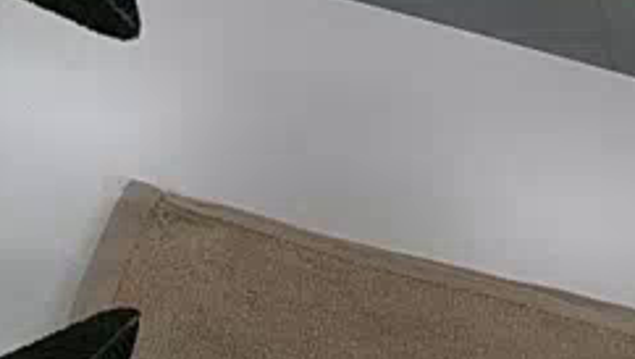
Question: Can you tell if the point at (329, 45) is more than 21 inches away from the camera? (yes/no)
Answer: No.

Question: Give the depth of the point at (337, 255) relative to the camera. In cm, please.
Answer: 28.0 centimetres.

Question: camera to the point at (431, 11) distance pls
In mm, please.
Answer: 1664 millimetres.

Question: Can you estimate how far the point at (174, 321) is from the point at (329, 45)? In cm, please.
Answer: 19.3 centimetres.

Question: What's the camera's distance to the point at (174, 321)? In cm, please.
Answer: 25.2 centimetres.

